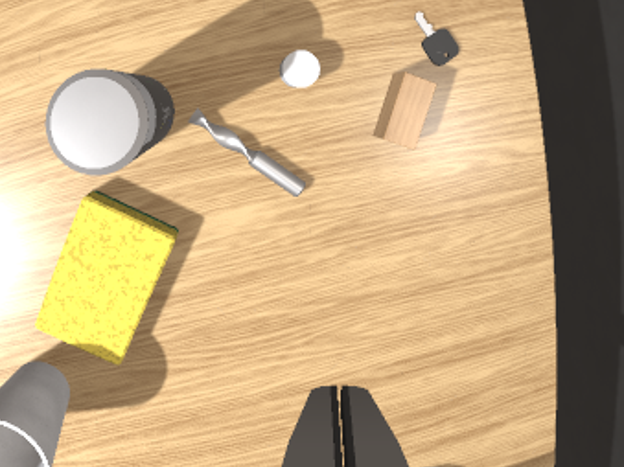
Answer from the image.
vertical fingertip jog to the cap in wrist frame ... 19 mm up
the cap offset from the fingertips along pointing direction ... 281 mm
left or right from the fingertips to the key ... right
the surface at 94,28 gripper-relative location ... 155 mm left, 51 mm up, 298 mm forward
